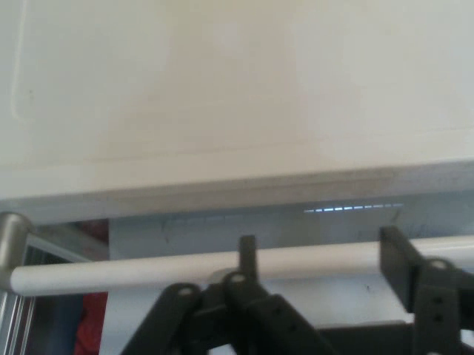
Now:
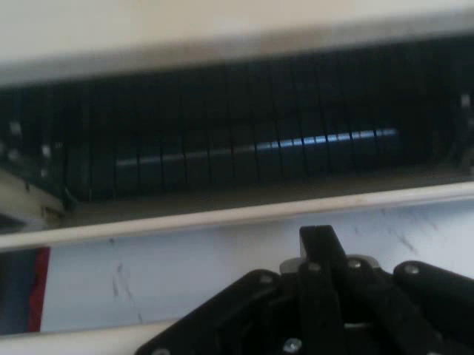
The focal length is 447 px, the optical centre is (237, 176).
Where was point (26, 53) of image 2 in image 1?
[137, 184]
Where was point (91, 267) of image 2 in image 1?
[141, 310]
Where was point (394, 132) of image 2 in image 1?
[400, 206]
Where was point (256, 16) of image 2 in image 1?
[289, 165]
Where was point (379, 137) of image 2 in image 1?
[387, 210]
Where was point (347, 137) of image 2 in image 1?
[360, 208]
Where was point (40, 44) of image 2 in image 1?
[147, 178]
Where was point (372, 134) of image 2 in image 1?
[381, 207]
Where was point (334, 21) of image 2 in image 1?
[341, 171]
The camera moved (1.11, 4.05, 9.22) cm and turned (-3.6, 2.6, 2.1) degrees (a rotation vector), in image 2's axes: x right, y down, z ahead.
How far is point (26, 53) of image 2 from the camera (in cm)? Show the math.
Same point in image 1: (137, 184)
Lens distortion: small
Without the rotation = (137, 184) rotated by (3.6, -2.6, -2.1) degrees = (115, 160)
Shift in y = 160 - 53 = 107 px
Pixels from centre = 160 - 176 = -16 px
Depth = (focal length * move down - pixels from centre * move ahead) / shift = (447 * 4.05 - (-16) * 9.22) / 107 = (1810.35 - (-147.52)) / 107 = 1957.87 / 107 = 18.3 cm
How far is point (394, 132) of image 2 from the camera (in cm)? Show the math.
Same point in image 1: (400, 206)
Lens distortion: small
Without the rotation = (400, 206) rotated by (3.6, -2.6, -2.1) degrees = (378, 172)
Shift in y = 172 - 132 = 40 px
Pixels from centre = 172 - 176 = -4 px
Depth = (focal length * move down - pixels from centre * move ahead) / shift = (447 * 4.05 - (-4) * 9.22) / 40 = (1810.35 - (-36.88)) / 40 = 1847.23 / 40 = 46.2 cm
